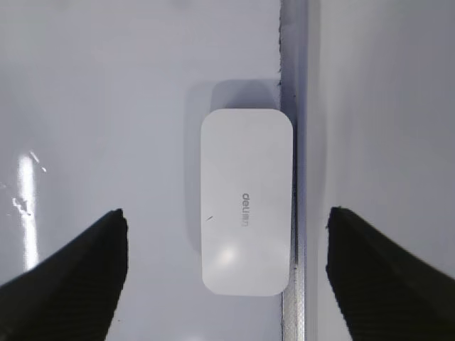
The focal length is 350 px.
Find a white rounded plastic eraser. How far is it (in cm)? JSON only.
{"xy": [245, 142], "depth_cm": 24.5}
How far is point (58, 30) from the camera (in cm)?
26.9
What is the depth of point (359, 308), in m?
0.095
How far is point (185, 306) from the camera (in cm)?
29.6
